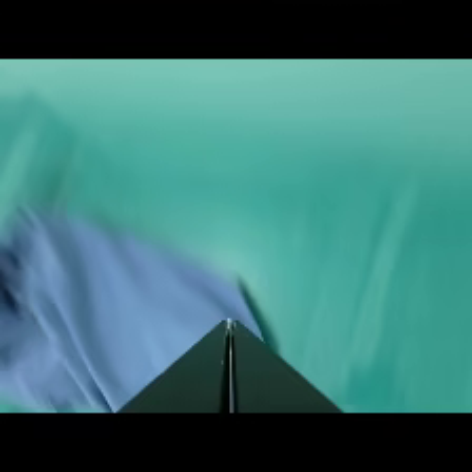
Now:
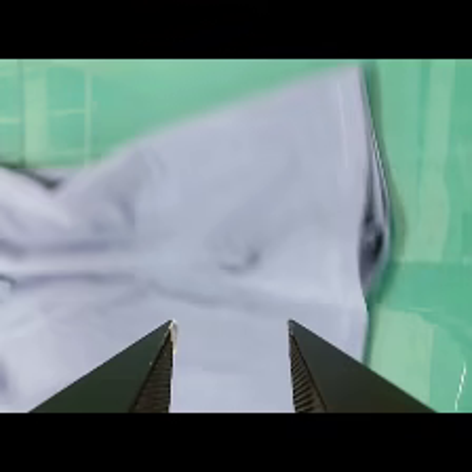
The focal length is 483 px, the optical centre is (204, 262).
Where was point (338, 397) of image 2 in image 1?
on the gripper
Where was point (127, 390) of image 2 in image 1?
on the gripper
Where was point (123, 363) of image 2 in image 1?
on the gripper
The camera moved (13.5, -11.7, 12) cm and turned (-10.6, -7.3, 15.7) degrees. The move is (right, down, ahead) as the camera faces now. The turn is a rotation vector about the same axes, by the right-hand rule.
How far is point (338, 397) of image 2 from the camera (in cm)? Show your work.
Same point in image 1: it moves with the camera, so can't triangulate
Depth: about 11.1 cm
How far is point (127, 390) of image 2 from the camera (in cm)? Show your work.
Same point in image 1: it moves with the camera, so can't triangulate
Depth: about 11.6 cm
